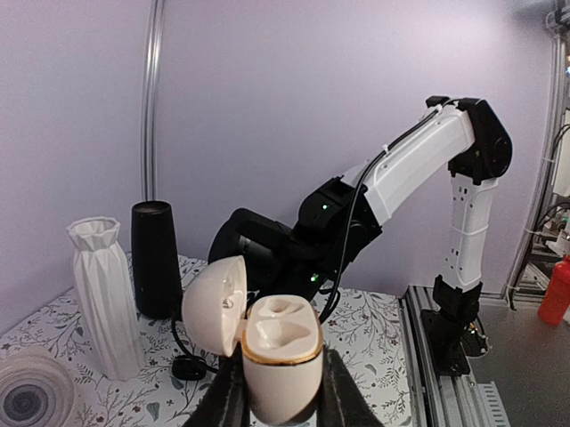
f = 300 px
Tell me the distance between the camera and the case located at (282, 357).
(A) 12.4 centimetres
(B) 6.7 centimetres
(B)
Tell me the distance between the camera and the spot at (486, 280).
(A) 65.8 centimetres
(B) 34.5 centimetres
(A)
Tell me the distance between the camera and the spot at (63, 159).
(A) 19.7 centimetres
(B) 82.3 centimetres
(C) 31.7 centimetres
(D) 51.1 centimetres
(D)
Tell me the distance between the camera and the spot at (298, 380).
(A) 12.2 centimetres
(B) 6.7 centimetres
(B)
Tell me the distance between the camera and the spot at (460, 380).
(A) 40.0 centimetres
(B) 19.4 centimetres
(A)
